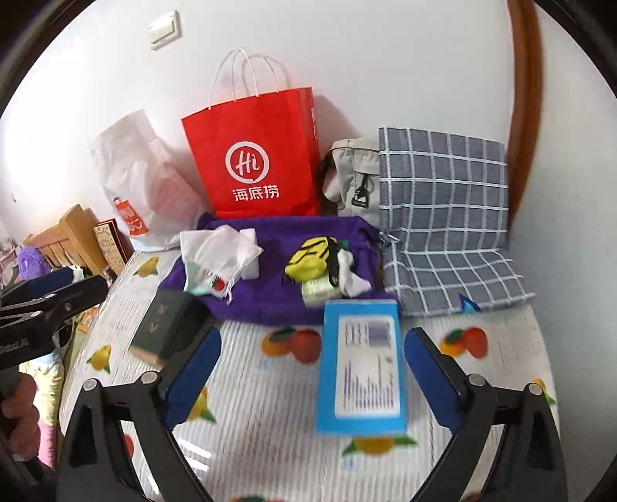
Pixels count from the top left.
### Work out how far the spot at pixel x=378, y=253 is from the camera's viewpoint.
37.6cm.

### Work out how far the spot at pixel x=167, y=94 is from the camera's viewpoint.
38.2cm.

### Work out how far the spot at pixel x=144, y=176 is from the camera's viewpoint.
34.5cm.

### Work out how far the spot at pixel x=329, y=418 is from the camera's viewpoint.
19.2cm.

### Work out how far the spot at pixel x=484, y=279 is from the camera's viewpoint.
31.7cm.

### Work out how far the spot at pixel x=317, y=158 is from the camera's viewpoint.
44.4cm.

